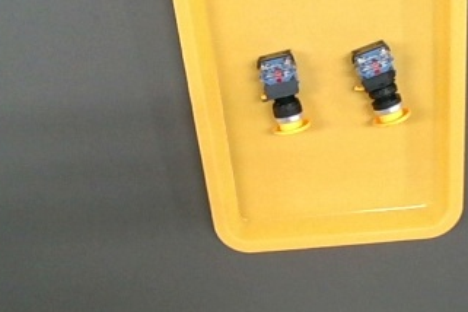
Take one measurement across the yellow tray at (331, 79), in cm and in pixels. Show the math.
True size ≈ 26.5 cm
Opposite edges: (190, 95), (465, 64)
Size in the image = √((465 − 190)² + (95 − 64)²) = 277 px
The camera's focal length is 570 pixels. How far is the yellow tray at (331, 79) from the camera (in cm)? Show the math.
Depth = focal length × true size ÷ size in the image = 570 × 26.5 ÷ 277 = 54.5 cm
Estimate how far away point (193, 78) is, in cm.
54.6
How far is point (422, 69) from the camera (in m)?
0.561
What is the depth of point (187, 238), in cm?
65.9
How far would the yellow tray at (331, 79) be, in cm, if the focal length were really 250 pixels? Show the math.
Depth = focal length × true size ÷ size in the image = 250 × 26.5 ÷ 277 = 23.9 cm
